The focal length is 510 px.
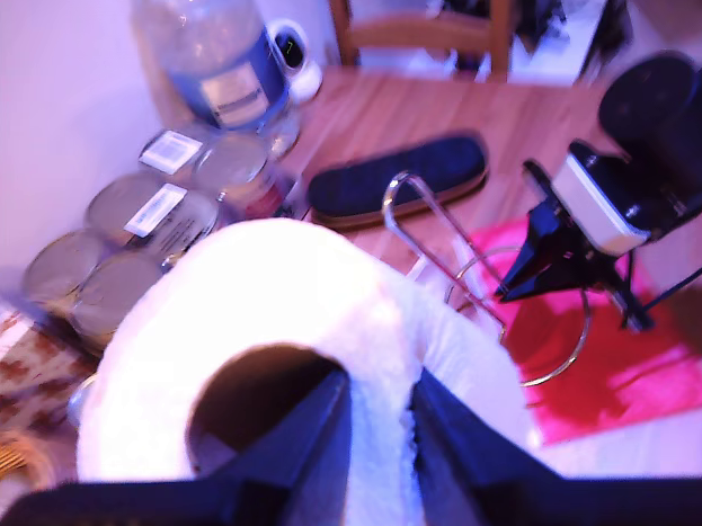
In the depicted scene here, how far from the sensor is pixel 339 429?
109 millimetres

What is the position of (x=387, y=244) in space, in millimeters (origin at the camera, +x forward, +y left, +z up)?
(642, -46, 23)

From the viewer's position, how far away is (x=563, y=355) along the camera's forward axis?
49.7 cm

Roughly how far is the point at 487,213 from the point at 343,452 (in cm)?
55.5

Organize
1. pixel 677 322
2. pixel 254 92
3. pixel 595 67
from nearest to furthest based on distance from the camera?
pixel 677 322 < pixel 254 92 < pixel 595 67

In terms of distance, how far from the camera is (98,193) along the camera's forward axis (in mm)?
687

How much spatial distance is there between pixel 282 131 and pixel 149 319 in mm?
695

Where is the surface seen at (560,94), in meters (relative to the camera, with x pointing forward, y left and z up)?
(0.719, -0.295, 0.238)

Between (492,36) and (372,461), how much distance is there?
815mm

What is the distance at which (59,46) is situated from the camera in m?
0.60

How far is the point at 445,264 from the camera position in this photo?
601 mm

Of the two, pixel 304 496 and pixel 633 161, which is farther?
pixel 633 161

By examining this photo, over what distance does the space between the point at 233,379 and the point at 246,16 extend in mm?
647

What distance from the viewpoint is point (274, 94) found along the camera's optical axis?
2.403 ft

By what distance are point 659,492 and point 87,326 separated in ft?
1.86

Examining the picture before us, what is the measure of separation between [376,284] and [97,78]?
2.167 feet

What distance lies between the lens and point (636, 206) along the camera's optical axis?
13.18 inches

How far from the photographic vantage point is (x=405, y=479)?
0.12 m

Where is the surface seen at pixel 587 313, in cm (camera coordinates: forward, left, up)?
(51.3, -24.0, -5.1)

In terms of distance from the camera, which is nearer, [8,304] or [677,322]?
[677,322]

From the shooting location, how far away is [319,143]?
0.80 m

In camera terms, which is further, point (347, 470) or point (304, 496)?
point (347, 470)

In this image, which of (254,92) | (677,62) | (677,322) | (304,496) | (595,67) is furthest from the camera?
(595,67)
